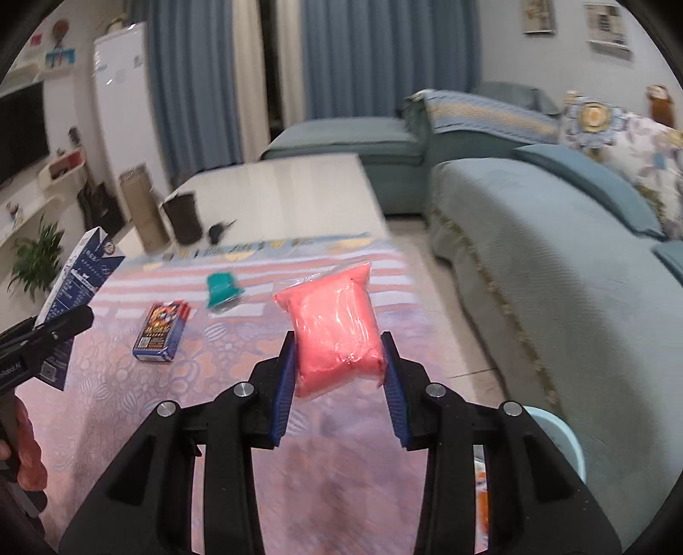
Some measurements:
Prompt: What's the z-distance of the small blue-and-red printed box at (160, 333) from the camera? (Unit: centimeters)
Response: about 26.0 cm

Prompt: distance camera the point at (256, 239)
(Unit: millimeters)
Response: about 456 mm

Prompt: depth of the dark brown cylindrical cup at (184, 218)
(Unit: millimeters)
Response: about 435 mm

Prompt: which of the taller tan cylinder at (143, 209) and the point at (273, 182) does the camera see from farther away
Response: the point at (273, 182)

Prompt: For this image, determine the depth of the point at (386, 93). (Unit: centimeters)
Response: about 168.1 cm

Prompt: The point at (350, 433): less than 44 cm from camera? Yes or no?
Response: yes

